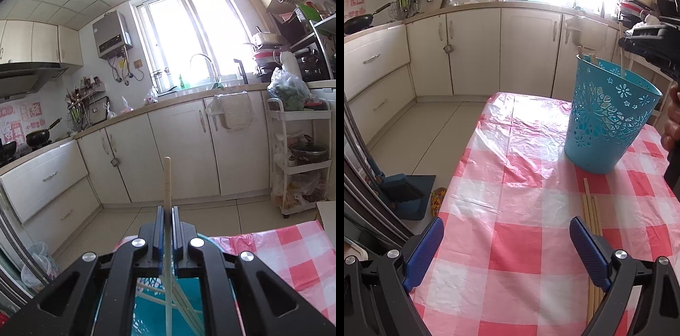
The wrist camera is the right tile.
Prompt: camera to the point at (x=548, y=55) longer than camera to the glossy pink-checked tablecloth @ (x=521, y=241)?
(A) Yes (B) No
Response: A

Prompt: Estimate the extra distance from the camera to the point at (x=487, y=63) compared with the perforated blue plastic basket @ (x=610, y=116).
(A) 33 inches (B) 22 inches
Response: A

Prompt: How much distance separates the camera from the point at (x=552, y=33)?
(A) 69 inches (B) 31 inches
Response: B

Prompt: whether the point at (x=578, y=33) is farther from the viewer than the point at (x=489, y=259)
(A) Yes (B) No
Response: A

